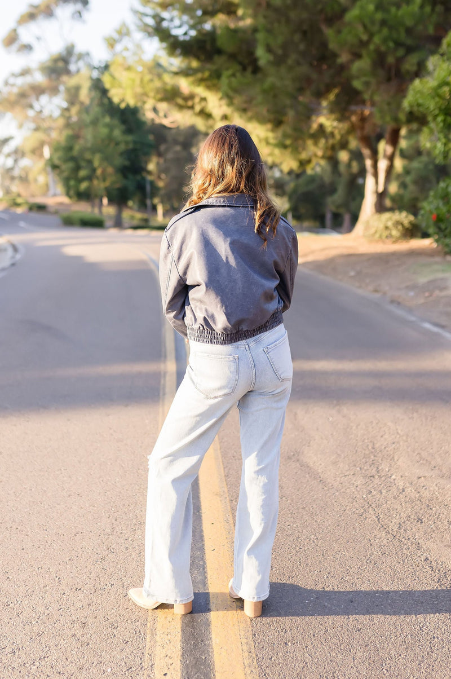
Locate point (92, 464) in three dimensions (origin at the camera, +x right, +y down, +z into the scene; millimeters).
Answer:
(-936, 877, 4445)

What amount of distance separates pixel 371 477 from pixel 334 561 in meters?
1.07

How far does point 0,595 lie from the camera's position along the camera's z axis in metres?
2.99

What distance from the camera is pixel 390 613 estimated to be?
2900 millimetres

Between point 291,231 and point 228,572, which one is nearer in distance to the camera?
point 291,231

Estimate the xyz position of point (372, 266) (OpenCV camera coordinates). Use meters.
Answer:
(3.45, -1.71, 14.87)

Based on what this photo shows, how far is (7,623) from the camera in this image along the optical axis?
2.79 meters

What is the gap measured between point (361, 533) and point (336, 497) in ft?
1.42

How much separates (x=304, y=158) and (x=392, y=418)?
2171 cm

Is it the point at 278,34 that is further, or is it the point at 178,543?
the point at 278,34

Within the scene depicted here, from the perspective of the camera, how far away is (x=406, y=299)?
11.2 m

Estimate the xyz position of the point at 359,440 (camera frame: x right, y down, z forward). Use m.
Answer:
(1.04, 0.78, 4.88)

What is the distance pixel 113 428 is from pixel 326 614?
2686mm

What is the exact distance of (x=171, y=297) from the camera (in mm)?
2619

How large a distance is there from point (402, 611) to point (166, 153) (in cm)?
6948

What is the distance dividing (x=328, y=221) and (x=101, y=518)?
176 ft

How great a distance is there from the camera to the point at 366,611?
2912mm

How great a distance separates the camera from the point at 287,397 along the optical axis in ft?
9.11

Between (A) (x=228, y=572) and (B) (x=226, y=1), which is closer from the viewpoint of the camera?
(A) (x=228, y=572)

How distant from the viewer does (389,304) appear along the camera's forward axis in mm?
10891

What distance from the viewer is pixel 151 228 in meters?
48.2

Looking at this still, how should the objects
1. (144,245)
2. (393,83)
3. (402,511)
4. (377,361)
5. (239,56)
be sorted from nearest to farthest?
(402,511) → (377,361) → (393,83) → (239,56) → (144,245)

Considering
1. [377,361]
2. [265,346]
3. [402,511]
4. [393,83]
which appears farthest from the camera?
[393,83]
